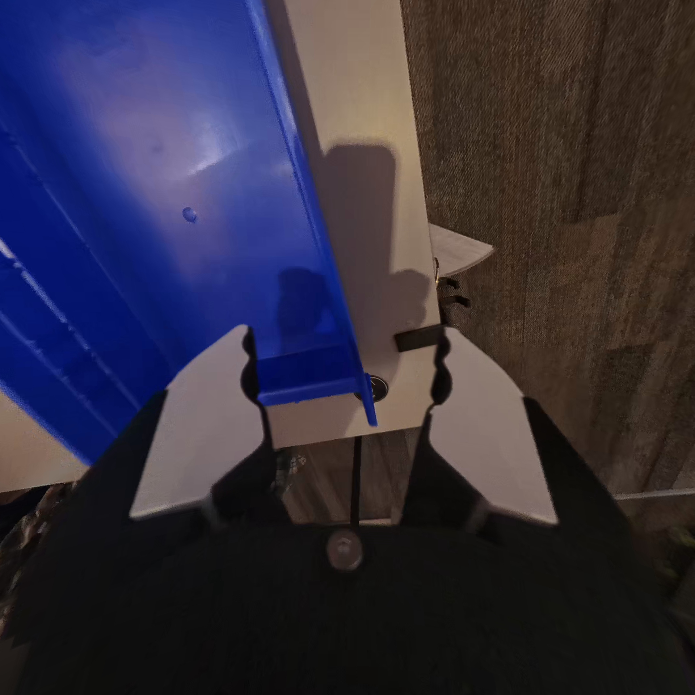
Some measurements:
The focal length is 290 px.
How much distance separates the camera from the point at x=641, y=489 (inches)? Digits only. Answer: 58.9
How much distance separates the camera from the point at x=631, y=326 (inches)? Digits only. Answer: 40.8
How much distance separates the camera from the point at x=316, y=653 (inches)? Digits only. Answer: 1.5
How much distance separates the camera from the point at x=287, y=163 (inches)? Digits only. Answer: 7.5
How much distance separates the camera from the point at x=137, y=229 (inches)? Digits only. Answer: 8.5
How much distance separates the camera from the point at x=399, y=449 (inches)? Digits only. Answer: 56.6
